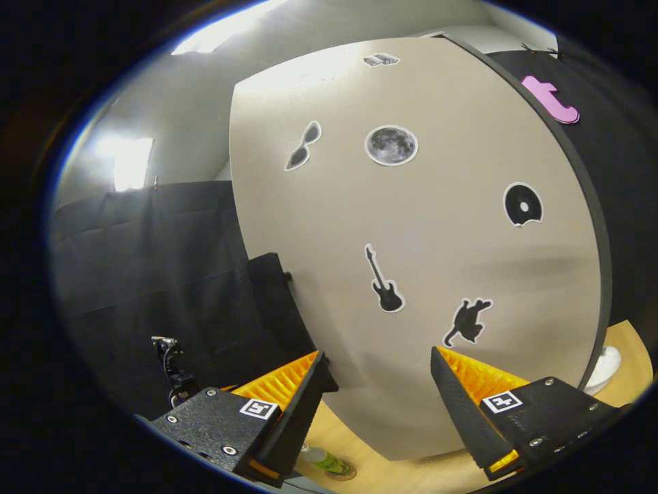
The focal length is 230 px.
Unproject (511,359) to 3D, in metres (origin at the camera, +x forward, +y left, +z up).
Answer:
(0.089, -0.117, -0.087)

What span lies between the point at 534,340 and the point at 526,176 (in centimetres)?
11.9

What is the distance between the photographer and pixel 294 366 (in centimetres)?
11.7

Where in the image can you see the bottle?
[323, 458]

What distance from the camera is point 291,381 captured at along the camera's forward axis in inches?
3.92

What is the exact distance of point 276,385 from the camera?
0.094 meters

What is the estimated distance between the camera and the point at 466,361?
9.0 cm

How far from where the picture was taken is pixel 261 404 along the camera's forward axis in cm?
6.8

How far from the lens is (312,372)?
0.367ft

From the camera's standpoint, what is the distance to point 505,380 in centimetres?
6.0

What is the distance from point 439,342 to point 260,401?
118 millimetres

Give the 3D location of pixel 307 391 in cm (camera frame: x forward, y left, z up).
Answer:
(9.6, 1.7, -8.8)

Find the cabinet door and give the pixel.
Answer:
(426, 261)

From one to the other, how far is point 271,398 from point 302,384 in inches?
0.88

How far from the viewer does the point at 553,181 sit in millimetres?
68
